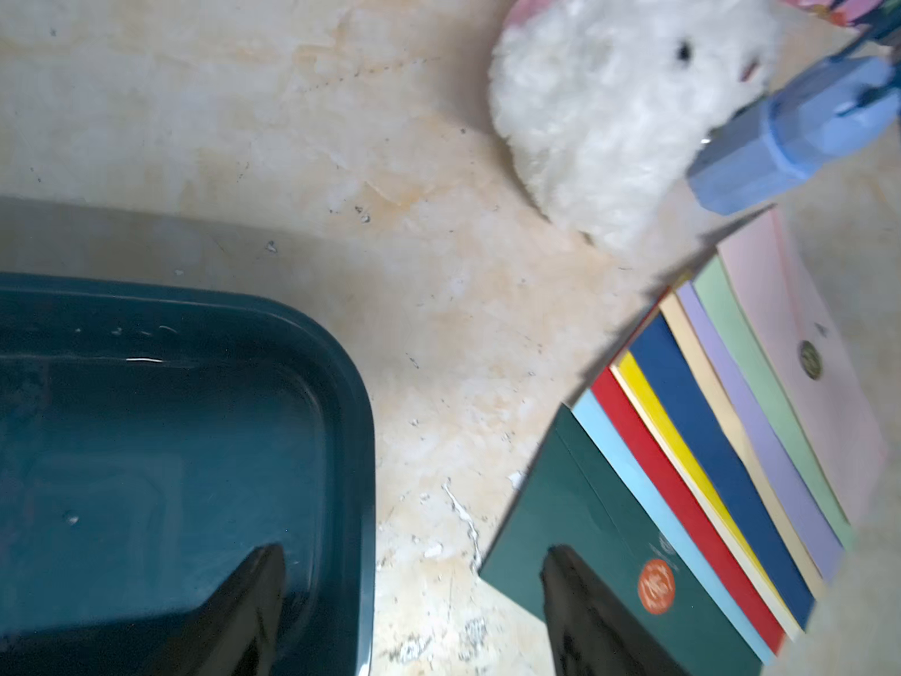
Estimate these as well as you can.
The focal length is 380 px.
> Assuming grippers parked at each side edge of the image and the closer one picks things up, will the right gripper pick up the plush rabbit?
yes
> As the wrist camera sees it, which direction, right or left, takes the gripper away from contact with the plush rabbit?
left
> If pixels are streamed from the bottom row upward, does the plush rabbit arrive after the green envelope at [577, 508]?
yes
